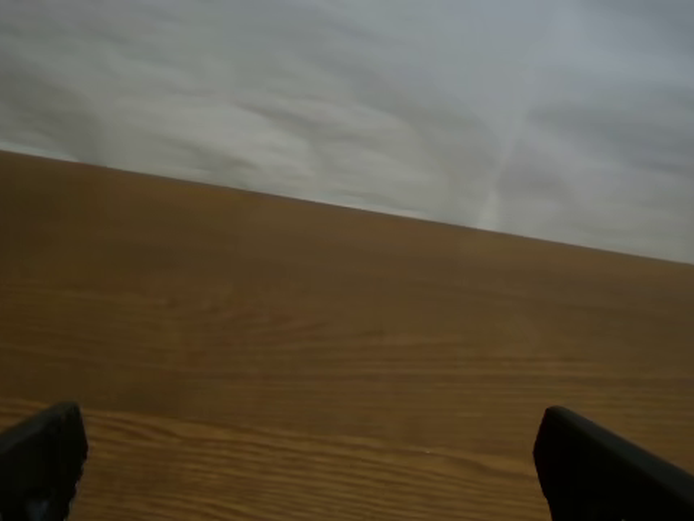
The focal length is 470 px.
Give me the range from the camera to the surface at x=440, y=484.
about 30.0 centimeters
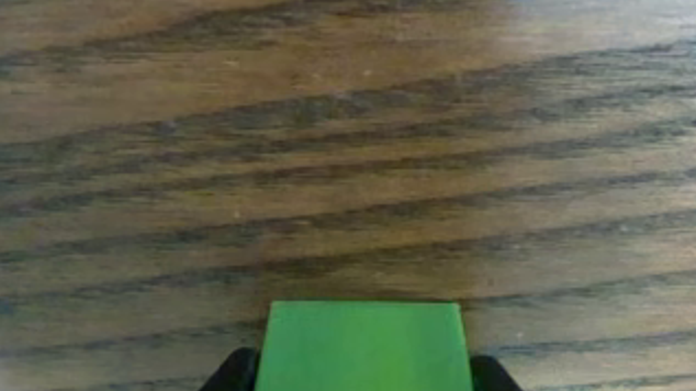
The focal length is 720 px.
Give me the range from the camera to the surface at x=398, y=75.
about 8.5 centimeters
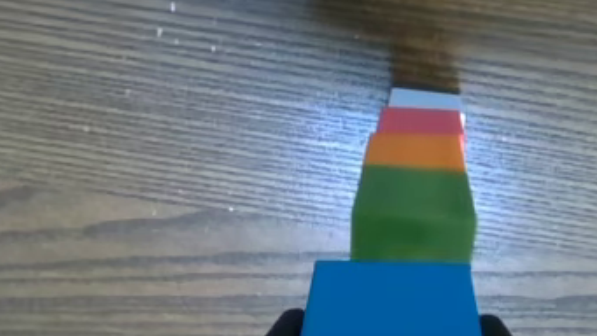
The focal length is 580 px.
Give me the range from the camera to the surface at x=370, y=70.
about 20.9 centimeters
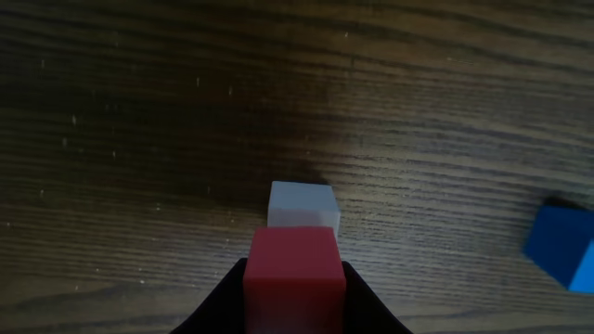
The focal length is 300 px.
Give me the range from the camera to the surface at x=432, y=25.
about 11.2 centimeters
